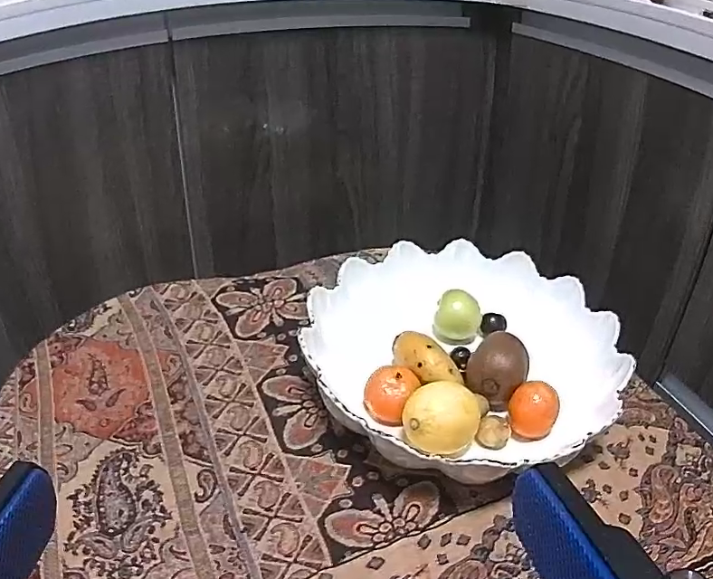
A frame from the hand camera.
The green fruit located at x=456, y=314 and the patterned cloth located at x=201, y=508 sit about 11.3 in from each other.
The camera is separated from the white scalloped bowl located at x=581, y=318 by 19.9 in.
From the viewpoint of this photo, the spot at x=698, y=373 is 21.5 in away.
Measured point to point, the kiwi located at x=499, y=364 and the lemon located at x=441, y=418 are 3.3 in apart.
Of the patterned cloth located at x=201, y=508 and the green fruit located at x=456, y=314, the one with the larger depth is the green fruit.
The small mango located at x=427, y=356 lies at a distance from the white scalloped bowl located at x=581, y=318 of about 6.7 in.
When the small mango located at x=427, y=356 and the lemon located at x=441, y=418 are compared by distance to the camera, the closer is the lemon.
